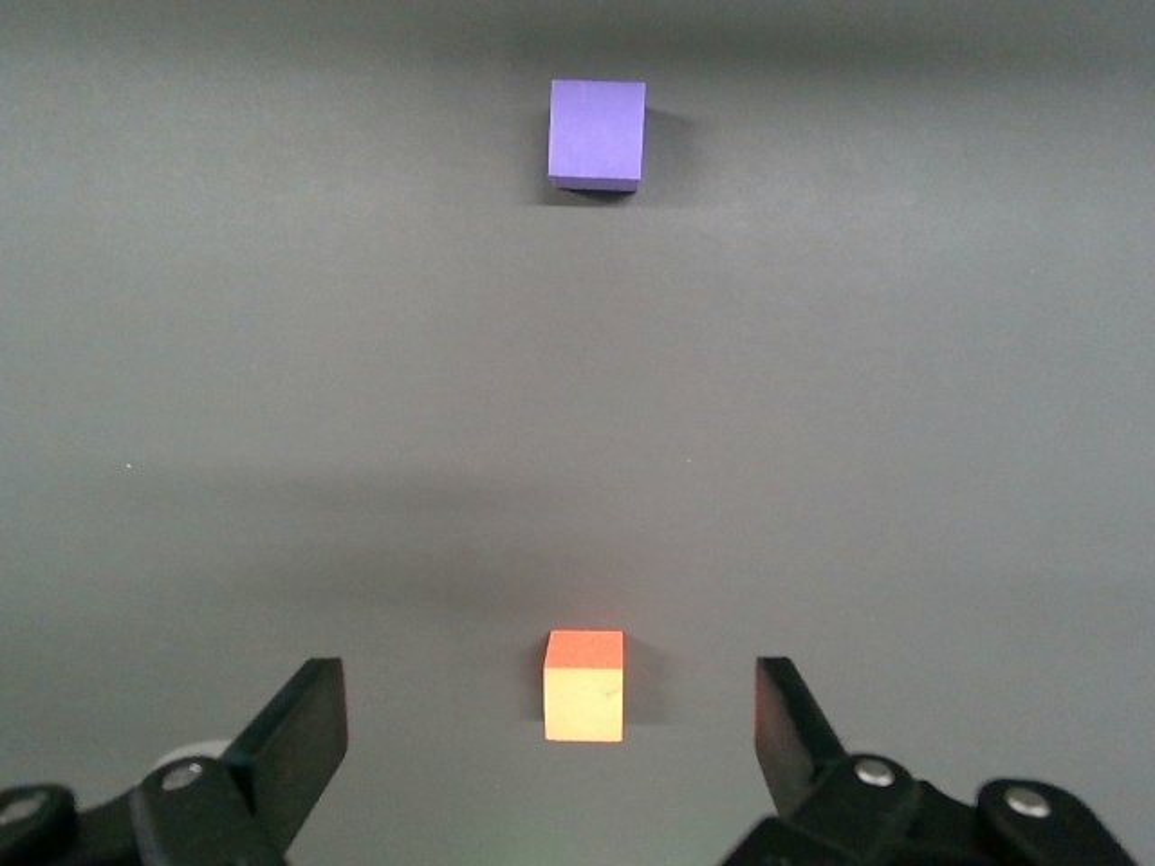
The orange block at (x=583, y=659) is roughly 5.9 centimeters across.
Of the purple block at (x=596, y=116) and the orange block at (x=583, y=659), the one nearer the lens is the purple block.
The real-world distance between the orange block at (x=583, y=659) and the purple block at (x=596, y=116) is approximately 39.0 centimeters.
